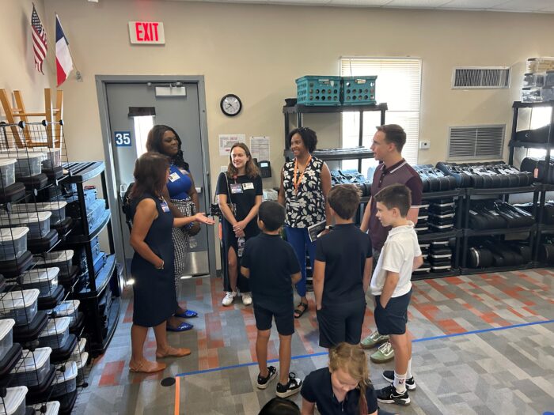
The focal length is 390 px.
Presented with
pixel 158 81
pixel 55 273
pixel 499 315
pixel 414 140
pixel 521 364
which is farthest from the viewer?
pixel 414 140

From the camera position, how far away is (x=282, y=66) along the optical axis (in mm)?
4109

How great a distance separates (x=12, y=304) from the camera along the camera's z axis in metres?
1.75

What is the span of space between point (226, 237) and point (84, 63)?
2138 mm

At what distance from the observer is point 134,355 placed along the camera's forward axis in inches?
103

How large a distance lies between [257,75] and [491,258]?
10.4 feet

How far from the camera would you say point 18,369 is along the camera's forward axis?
182cm

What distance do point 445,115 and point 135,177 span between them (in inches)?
147

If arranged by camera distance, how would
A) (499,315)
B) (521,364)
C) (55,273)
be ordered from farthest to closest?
(499,315), (521,364), (55,273)

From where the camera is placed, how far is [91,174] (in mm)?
2695

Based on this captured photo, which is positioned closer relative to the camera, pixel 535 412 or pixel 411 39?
pixel 535 412

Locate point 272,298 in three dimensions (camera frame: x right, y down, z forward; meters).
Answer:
(-0.02, 0.51, 2.21)

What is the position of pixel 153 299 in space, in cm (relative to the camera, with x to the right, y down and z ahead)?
(-79, 59, 251)

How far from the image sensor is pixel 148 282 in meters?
2.48

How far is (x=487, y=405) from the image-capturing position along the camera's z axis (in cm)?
224

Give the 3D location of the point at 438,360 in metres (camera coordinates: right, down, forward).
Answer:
(1.10, 1.05, 2.67)

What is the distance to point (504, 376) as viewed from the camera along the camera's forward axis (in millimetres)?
2492

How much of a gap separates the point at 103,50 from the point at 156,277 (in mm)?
2454

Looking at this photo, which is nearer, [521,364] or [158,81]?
[521,364]

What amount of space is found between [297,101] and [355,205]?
7.01 feet

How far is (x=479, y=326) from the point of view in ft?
10.2

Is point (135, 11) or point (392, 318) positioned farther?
point (135, 11)

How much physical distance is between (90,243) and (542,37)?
5366 mm
